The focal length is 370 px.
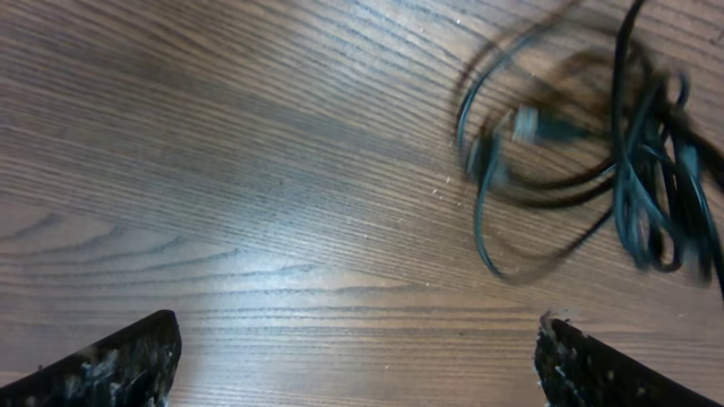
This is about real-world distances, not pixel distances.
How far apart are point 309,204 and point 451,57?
4.43 inches

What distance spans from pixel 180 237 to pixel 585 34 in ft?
0.83

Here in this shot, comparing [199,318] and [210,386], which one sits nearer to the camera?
[199,318]

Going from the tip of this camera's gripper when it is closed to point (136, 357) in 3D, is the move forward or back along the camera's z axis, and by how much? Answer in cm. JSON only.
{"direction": "back", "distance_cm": 1.8}

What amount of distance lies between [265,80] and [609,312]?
0.33 meters

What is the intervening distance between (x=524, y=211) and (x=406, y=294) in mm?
99

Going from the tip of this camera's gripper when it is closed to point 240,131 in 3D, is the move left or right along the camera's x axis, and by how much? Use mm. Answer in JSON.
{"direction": "left", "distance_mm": 63}

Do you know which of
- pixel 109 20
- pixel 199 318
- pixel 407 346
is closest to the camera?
pixel 109 20

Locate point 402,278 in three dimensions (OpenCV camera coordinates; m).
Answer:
(0.027, 0.051, 0.254)

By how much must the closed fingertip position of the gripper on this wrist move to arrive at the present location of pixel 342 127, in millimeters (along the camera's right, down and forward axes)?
(-10, -75, 104)

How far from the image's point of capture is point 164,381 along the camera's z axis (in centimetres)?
8.8

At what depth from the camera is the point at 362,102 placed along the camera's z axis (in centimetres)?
19.5

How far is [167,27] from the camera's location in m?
0.16

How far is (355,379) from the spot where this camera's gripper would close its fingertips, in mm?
224

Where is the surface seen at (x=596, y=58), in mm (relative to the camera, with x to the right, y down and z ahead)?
(133, -83, 208)

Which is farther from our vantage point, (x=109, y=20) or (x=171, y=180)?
(x=171, y=180)

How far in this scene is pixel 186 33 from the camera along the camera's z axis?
0.546 feet

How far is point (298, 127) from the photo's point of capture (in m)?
0.20

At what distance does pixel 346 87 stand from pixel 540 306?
23.2 cm

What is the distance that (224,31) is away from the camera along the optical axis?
16.9cm

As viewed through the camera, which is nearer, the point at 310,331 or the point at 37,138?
the point at 37,138

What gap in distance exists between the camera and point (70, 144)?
0.18m

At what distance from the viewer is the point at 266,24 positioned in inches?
6.72

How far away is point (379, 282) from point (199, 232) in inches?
4.69

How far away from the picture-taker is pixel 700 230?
284mm

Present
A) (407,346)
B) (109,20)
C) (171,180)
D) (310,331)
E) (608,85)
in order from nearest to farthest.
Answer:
(109,20), (171,180), (608,85), (310,331), (407,346)

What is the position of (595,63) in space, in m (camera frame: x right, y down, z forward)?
(0.133, -0.081, 0.209)
